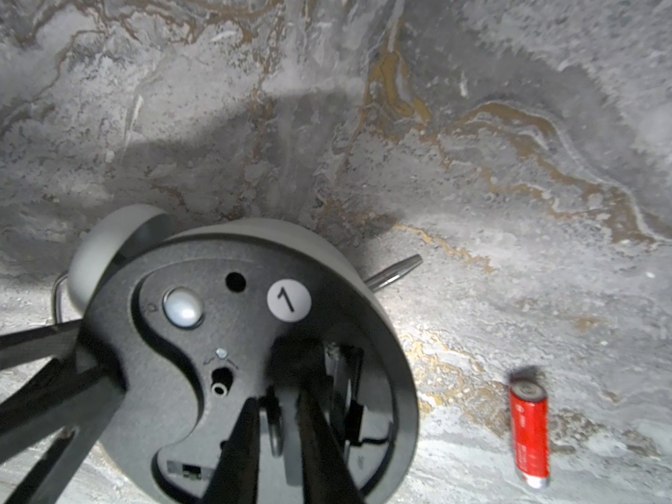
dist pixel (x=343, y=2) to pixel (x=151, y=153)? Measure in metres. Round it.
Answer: They're about 0.10 metres apart.
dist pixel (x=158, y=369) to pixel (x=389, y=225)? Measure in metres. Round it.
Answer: They're about 0.10 metres apart.
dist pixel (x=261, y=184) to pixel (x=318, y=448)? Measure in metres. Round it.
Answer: They're about 0.10 metres apart.
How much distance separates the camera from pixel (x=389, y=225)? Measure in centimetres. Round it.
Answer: Close to 14 centimetres.
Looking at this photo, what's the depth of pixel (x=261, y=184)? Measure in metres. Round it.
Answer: I'd estimate 0.13 metres.
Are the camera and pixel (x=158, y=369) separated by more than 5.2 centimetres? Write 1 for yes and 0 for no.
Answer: 1
